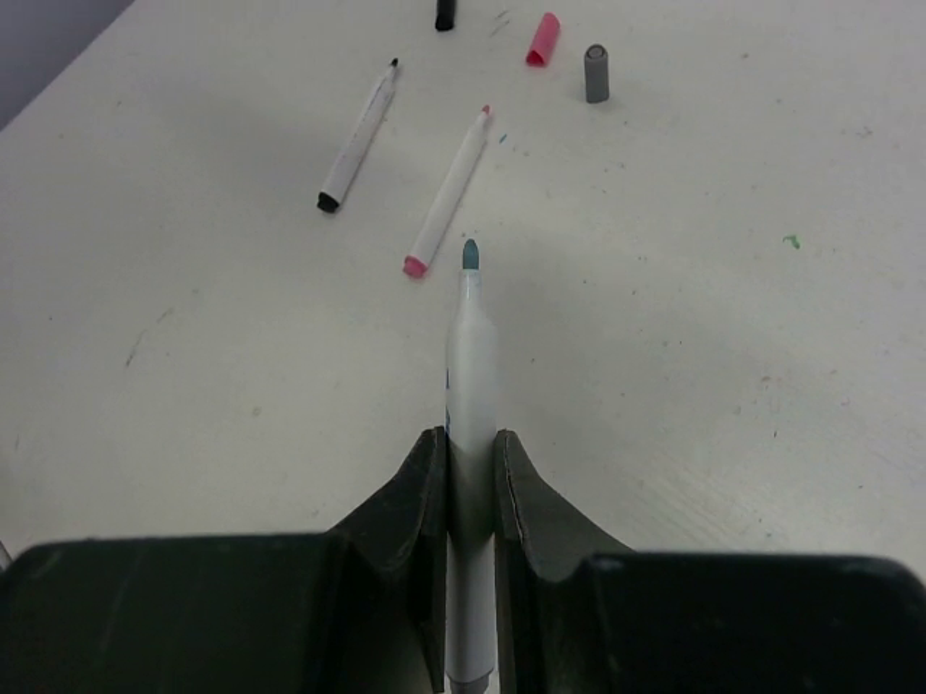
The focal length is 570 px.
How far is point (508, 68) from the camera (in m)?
0.337
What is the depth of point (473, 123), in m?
0.327
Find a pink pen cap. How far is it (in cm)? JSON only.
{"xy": [547, 32], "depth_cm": 32.9}
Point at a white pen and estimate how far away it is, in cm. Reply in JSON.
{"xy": [349, 159], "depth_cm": 33.2}
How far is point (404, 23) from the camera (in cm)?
37.0
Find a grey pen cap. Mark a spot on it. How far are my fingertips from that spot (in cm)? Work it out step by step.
Where the fingertips would meet: pixel (469, 424), depth ≈ 14.9 cm
Grey pen cap: pixel (596, 57), depth ≈ 28.8 cm
Forward = object depth - fingertip depth = 28.8 - 14.9 = 13.9 cm
Right of the fingertips ≈ 6.4 cm
Down from the fingertips ≈ -17.0 cm
Straight-line distance = sqrt(forward^2 + right^2 + down^2) = sqrt(13.9^2 + 6.4^2 + (-17.0)^2) = 22.9 cm
